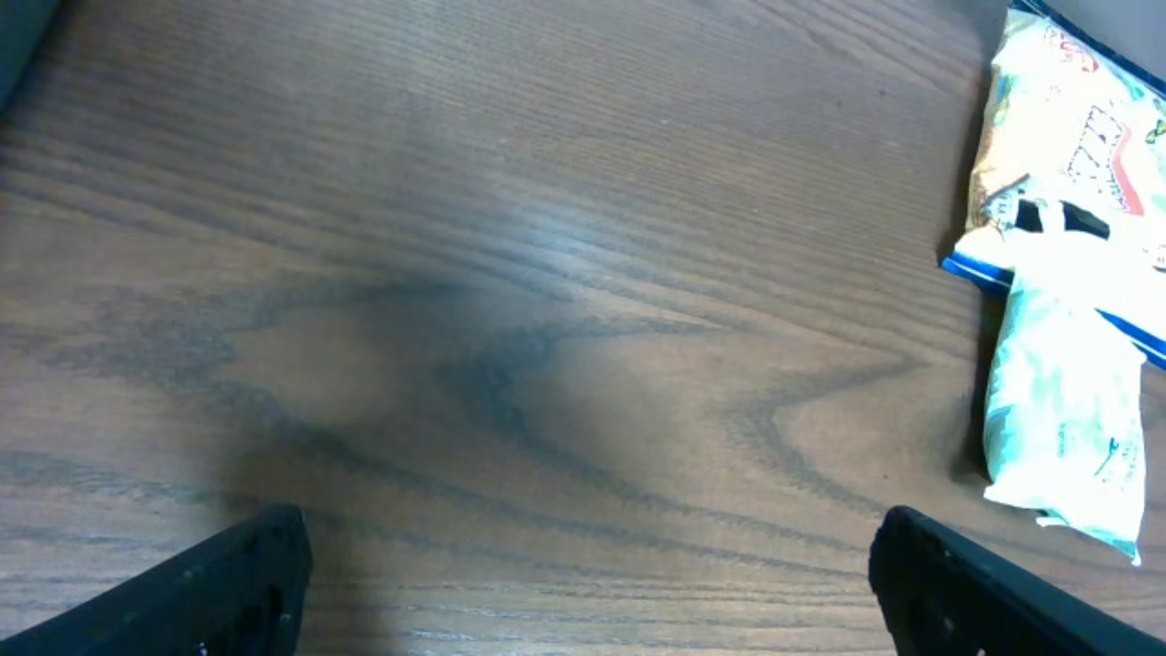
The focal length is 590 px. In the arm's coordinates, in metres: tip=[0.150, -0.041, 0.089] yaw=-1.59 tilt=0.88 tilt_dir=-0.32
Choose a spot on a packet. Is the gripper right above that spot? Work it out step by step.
Packet: pixel (1063, 421)
Going straight down, the gripper lands at: (468, 547)
Offset right in the image ~ 0.250 m
Offset up in the image ~ 0.055 m
Image right, in the arm's axes = (cos(yaw), sin(yaw)) = (cos(-1.59), sin(-1.59)) = (-0.019, -1.000)
Image up, in the arm's axes = (-sin(yaw), cos(yaw)) = (1.000, -0.019)
Move = offset right * image right + offset up * image up = 0.250 * (-0.019, -1.000) + 0.055 * (1.000, -0.019) = (0.050, -0.251) m
New position = tip + move = (0.150, -0.041) + (0.050, -0.251) = (0.200, -0.292) m
Length of the move = sqrt(0.050**2 + (-0.251)**2) = 0.256 m
Lined up (within 0.02 m)? 0.256 >= 0.02, so no
